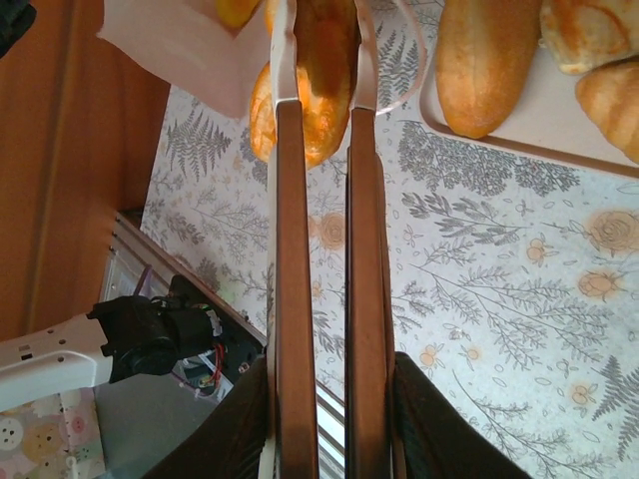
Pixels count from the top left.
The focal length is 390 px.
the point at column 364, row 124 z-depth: 4.1 inches
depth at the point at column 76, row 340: 15.0 inches
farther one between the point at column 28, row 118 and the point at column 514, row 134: the point at column 28, row 118
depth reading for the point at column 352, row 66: 5.2 inches
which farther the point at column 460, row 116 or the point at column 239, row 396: the point at column 460, row 116
